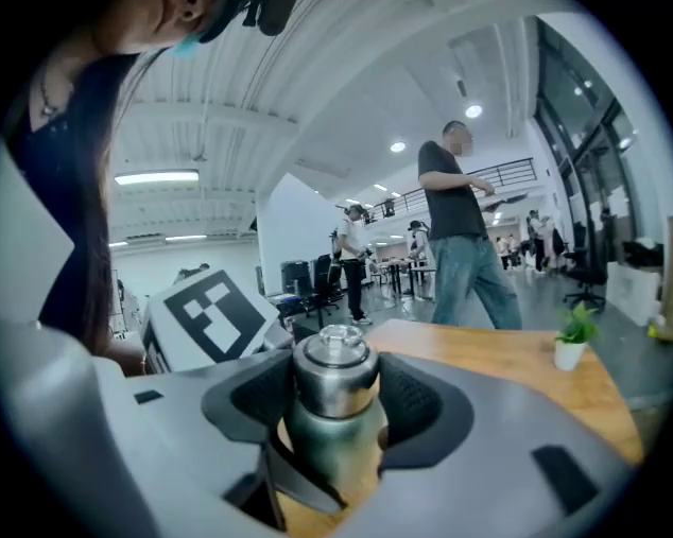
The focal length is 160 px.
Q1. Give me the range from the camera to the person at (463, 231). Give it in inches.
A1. 26.3 inches

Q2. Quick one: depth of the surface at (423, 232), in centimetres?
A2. 253.4 centimetres

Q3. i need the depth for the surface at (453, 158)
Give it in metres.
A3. 0.742 metres

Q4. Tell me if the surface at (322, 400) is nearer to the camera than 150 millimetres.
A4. Yep

